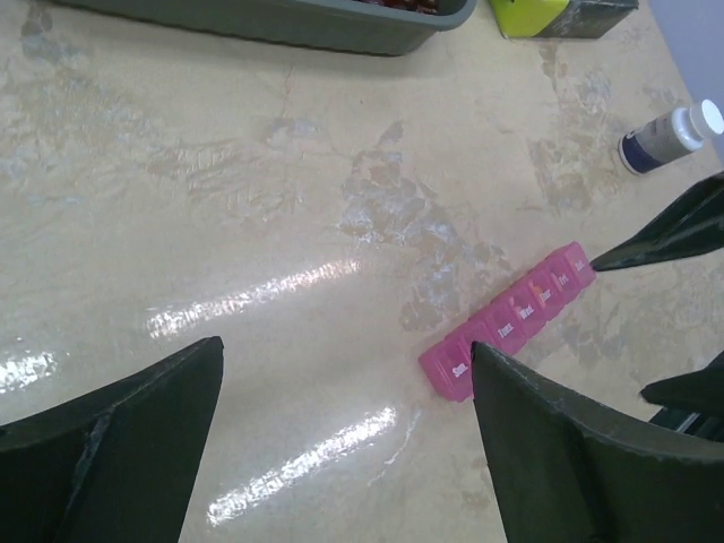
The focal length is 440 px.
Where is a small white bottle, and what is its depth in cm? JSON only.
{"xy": [680, 132], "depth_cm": 45.1}
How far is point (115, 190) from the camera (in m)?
0.256
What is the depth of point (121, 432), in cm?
8.8
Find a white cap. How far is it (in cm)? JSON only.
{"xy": [707, 121], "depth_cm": 43.5}
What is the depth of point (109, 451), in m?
0.084
